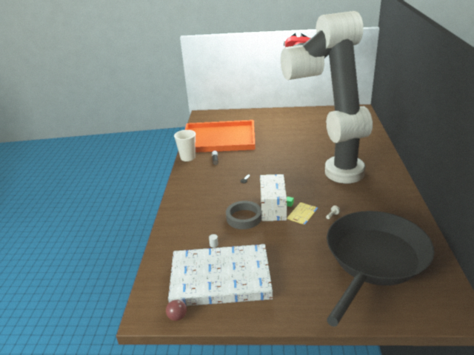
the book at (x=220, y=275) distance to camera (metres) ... 0.98
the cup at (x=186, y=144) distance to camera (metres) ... 1.44
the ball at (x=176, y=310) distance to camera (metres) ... 0.88
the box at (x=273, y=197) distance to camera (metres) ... 1.14
